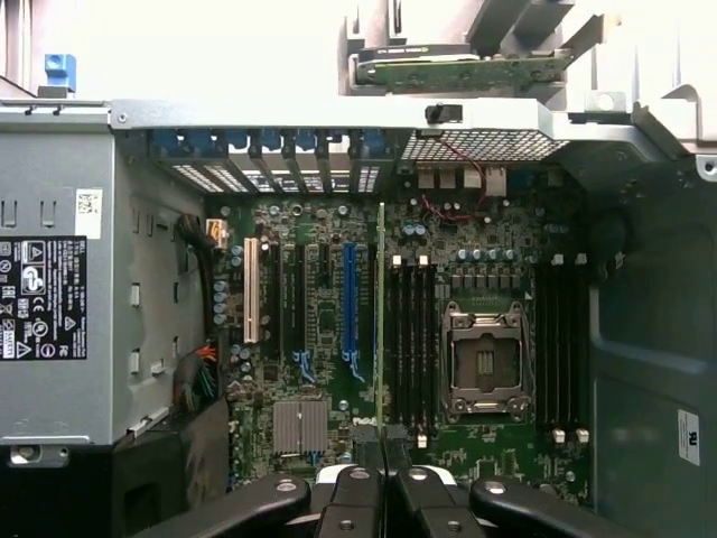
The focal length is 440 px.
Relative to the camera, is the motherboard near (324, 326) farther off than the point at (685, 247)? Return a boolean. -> True
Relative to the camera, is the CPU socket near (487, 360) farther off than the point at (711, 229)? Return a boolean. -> True
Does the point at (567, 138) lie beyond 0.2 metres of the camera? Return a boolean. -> True
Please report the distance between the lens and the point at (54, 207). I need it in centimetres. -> Approx. 22.7 centimetres
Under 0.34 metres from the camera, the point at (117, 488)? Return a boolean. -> True
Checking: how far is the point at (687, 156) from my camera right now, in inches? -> Approx. 9.4 inches
